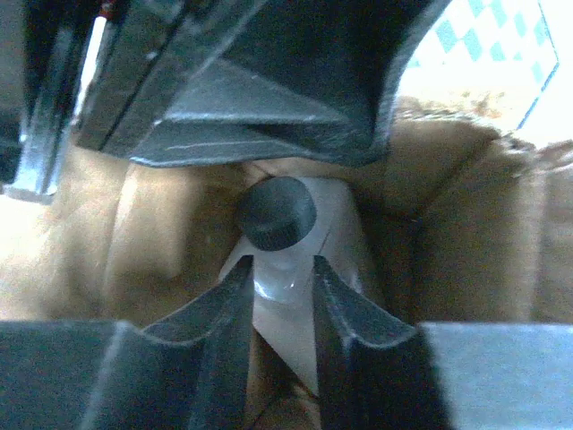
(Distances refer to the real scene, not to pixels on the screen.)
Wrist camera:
Determine the distance from pixel <303, 245> to pixel <67, 107>. -> 4.5 inches
Is the distance from the camera to pixel <303, 245> greater than the distance to pixel <67, 107>? -> Yes
Which of pixel <295, 205> and pixel <113, 136> is at the greater distance from the camera? -> Pixel <295, 205>
Along the viewing direction, how far away is pixel <141, 158>? -> 3.0 inches
Depth estimate for pixel <429, 150>, please. -> 4.1 inches
What depth does the camera see pixel <215, 95> at? -> 2.5 inches
